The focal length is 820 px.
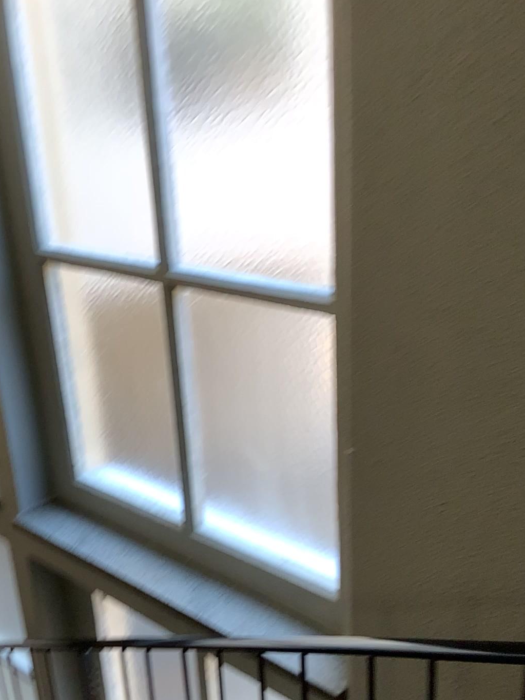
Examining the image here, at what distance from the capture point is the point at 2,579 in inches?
158

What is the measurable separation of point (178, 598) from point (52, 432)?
872mm

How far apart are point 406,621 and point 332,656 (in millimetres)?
275

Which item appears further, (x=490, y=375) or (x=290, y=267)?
(x=290, y=267)

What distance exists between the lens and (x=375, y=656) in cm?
188

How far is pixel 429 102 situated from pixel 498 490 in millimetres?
734

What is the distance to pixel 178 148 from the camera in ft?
7.63

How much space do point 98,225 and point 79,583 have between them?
1.33 metres

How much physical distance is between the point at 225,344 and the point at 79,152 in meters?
0.89

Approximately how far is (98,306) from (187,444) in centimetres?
61

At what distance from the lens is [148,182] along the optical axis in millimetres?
2412

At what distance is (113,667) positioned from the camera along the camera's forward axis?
2.57m

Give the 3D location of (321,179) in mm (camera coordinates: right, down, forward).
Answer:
(129, -373, 1811)

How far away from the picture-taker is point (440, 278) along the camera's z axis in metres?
1.54

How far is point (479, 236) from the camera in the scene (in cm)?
146

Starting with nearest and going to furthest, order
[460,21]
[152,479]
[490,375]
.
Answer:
[460,21] → [490,375] → [152,479]

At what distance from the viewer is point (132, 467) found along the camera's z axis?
10.3 feet

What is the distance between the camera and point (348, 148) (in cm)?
165

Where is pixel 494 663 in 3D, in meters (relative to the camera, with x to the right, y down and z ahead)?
(0.49, 0.66, 1.68)

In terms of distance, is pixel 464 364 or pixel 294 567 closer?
pixel 464 364

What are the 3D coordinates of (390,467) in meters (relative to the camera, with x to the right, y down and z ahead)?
(0.27, 0.25, 1.73)

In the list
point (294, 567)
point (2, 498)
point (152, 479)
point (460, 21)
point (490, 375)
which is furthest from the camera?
point (2, 498)

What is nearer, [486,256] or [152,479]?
[486,256]
